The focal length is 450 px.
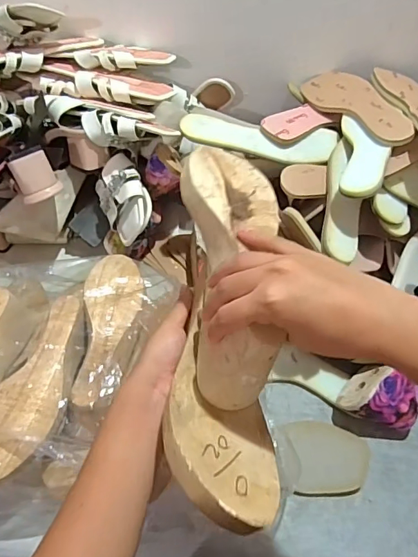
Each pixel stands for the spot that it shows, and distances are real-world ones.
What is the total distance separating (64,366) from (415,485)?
1.495 feet

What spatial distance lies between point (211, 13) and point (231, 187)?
1.501 feet

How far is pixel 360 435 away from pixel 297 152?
1.308ft

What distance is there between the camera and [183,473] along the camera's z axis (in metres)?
0.314

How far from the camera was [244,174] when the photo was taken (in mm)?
398

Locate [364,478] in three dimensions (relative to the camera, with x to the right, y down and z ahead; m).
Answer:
(0.194, 0.248, 0.576)

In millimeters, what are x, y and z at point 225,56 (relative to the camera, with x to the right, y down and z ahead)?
(28, -374, 744)

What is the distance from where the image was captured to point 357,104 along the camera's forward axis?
660 millimetres

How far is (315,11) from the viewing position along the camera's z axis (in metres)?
0.668

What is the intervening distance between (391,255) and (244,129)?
292 millimetres

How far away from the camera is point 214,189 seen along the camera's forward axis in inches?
14.72

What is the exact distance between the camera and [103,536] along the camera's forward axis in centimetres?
33.7

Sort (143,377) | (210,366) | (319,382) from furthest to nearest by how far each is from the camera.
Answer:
(319,382), (143,377), (210,366)

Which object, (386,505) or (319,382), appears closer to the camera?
(386,505)

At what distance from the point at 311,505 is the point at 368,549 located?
0.076 meters

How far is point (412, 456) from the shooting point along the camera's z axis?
60.0 cm

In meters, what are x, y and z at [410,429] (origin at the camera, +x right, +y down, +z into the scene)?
(0.270, 0.200, 0.611)

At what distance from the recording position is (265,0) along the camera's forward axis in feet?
2.188

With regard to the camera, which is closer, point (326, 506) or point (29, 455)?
point (29, 455)

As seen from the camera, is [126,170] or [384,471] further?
[126,170]

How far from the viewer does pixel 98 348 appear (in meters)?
0.538

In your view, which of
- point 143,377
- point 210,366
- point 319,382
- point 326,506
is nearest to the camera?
point 210,366

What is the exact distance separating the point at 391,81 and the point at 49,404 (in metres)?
0.649
